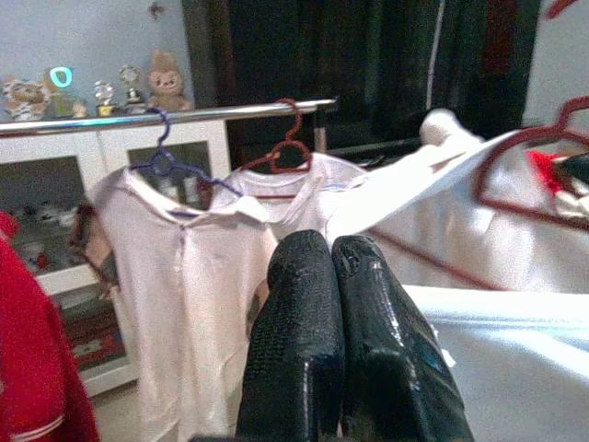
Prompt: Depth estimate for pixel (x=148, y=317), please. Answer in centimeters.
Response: Maybe 66.7 centimeters.

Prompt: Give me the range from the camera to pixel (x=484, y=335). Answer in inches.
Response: About 4.4 inches.

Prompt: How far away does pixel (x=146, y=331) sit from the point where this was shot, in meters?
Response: Somewhere near 0.673 meters.

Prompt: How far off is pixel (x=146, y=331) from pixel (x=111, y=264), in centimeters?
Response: Just about 13.5 centimeters.

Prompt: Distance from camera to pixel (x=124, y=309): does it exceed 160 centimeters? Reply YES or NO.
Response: NO

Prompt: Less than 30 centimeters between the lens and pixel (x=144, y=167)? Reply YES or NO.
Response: NO

